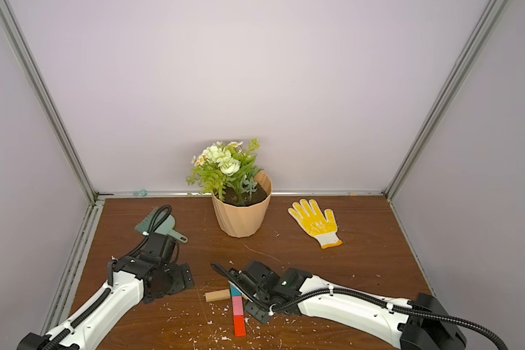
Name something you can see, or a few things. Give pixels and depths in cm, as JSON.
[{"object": "left natural wooden block", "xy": [209, 296], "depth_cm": 94.5}, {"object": "artificial green white plant", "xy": [233, 175], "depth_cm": 87.5}, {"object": "yellow work glove", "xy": [324, 227], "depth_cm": 112.2}]
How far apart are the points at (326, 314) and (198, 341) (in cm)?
44.3
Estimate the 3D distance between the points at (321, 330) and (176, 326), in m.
0.414
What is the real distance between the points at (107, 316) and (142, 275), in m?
0.106
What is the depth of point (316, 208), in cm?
119.1
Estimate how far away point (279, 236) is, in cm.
111.2
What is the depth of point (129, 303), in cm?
56.7
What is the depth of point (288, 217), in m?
1.168
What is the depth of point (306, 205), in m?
1.197
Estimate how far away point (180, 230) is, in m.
1.123
